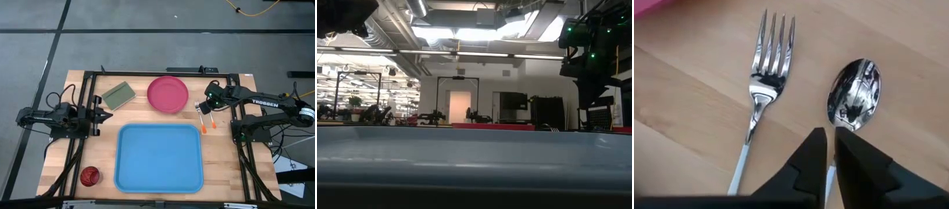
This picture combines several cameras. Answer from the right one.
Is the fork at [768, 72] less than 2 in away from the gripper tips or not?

no

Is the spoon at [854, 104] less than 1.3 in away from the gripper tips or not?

no

